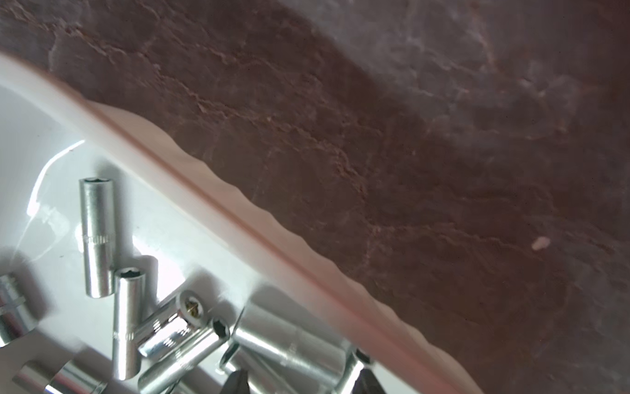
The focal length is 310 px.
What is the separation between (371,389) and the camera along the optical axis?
82mm

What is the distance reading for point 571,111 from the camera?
12.9 cm

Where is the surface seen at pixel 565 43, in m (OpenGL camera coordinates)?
(0.093, 0.053, -0.125)

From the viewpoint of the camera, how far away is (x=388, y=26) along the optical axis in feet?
0.401

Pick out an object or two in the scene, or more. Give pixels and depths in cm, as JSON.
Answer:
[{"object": "socket", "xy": [275, 391], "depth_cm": 13.5}]

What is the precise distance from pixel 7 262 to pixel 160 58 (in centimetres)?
10.9

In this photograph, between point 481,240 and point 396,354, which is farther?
point 481,240

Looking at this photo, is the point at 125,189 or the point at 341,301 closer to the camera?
the point at 341,301

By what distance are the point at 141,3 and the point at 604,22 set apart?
17.3 centimetres

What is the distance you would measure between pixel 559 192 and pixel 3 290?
0.774 feet

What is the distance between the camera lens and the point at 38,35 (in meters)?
0.119

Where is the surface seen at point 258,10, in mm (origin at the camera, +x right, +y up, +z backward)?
(-22, 65, -120)

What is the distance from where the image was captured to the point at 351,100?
0.126 metres

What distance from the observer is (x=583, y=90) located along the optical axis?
0.421 ft

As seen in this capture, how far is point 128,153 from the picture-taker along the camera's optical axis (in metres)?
0.062

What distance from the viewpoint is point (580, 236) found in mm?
137

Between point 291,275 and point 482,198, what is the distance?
10.1 cm

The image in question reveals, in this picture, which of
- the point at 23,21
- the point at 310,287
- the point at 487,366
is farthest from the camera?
the point at 487,366
